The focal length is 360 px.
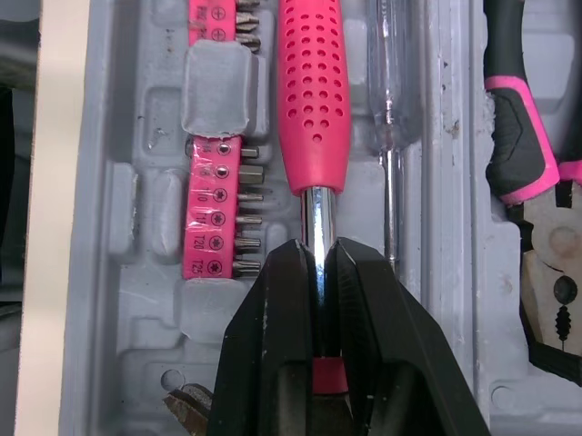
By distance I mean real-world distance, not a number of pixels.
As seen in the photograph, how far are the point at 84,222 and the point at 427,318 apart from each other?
100 mm

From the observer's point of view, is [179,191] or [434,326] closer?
[434,326]

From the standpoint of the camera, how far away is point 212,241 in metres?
0.111

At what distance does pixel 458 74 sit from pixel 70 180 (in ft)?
0.460

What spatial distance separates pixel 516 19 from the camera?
0.388 feet

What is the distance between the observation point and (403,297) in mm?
68

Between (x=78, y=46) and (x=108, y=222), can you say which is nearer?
(x=108, y=222)

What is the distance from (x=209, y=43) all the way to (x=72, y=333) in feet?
0.324

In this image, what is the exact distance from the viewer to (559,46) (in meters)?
0.129

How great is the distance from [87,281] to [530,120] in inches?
5.85

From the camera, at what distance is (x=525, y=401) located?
12.3 cm

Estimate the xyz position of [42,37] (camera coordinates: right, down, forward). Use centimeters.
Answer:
(-9.5, -6.9, 13.3)

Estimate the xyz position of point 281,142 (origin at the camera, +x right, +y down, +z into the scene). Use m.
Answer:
(-0.003, -0.024, 0.109)

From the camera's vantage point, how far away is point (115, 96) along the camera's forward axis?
4.55 inches

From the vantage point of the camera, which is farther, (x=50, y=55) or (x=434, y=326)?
(x=50, y=55)

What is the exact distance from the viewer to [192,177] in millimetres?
111

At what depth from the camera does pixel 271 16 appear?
0.124 m

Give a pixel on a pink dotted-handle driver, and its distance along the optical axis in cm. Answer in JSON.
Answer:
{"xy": [311, 91], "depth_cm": 10.4}

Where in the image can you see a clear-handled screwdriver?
(390,74)
